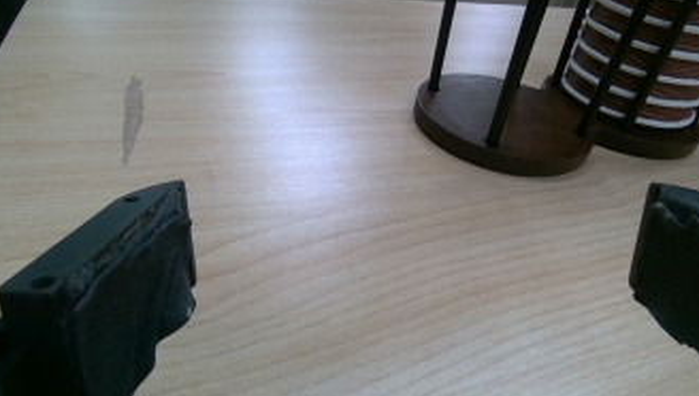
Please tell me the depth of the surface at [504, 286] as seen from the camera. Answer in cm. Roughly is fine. 18
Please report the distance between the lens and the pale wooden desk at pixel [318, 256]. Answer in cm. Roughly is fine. 18
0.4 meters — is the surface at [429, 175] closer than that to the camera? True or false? True.
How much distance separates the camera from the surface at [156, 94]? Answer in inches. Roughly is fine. 10
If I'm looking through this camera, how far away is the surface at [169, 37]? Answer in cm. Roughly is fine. 34
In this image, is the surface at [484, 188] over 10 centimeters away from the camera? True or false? True.
